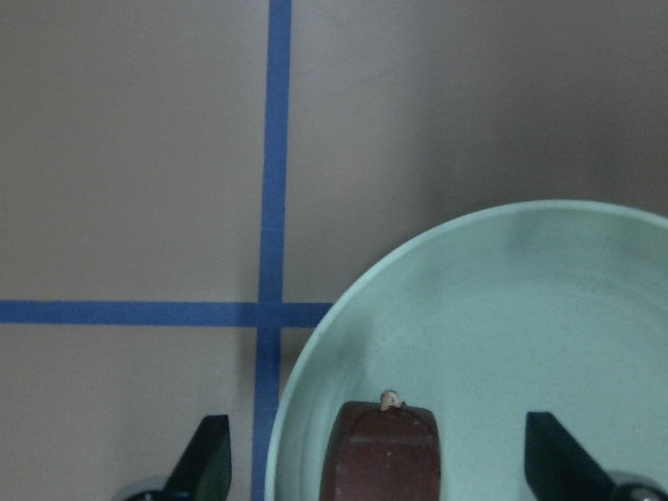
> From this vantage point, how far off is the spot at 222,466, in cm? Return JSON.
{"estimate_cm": 13.7}
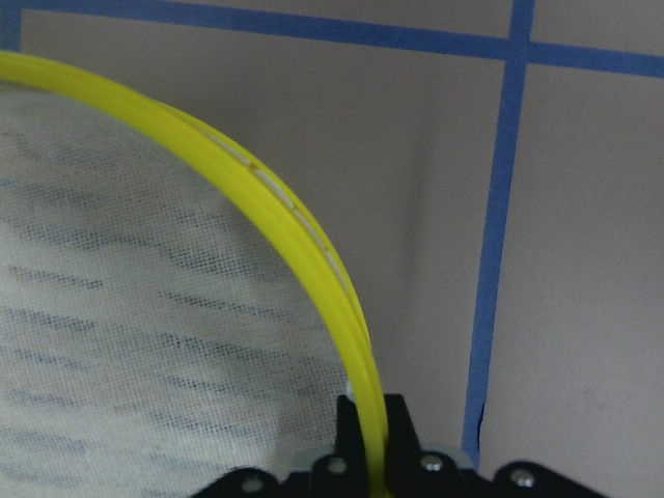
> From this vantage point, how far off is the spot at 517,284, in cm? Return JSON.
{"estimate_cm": 23.1}
